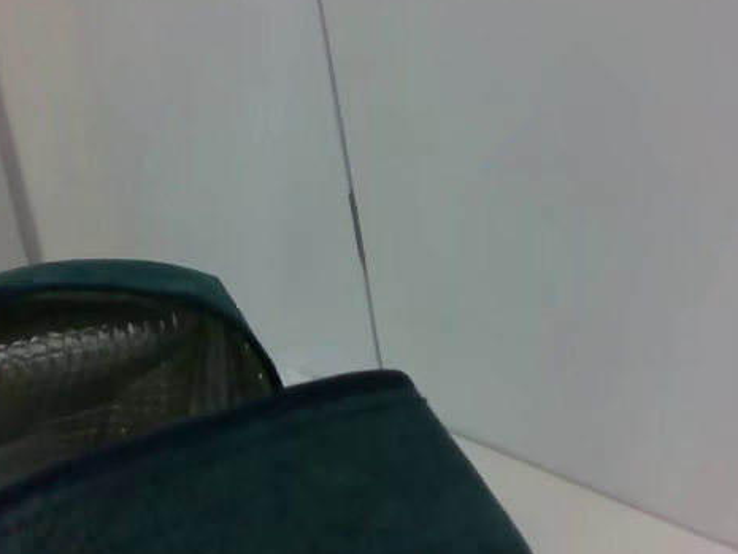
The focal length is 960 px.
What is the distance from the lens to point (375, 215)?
20.68 inches

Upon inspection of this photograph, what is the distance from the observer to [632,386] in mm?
420

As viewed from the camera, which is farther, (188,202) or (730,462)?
(188,202)

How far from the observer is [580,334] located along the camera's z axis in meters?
0.434

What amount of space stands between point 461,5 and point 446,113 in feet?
0.167

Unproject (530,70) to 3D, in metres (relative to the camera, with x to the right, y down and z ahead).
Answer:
(0.068, -0.086, 0.406)

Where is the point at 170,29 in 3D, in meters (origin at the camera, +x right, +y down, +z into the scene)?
(-0.133, -0.166, 0.644)

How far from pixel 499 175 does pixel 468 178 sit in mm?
21

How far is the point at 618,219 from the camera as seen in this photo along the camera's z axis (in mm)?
396

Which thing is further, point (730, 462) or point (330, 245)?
point (330, 245)

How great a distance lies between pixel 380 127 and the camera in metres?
0.498

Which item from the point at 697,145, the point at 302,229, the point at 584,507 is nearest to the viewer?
the point at 697,145

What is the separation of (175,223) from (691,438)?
456 millimetres

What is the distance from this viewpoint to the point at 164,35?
2.149 ft

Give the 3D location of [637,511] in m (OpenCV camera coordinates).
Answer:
(0.124, 0.109, 0.448)

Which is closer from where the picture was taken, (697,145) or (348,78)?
(697,145)

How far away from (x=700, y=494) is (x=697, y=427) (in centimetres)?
3.2

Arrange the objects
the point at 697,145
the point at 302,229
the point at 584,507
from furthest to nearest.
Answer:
the point at 302,229
the point at 584,507
the point at 697,145

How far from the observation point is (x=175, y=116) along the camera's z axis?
680 mm

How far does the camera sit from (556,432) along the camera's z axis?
1.542ft

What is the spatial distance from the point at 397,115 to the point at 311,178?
0.318 ft

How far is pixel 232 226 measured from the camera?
66.4 centimetres
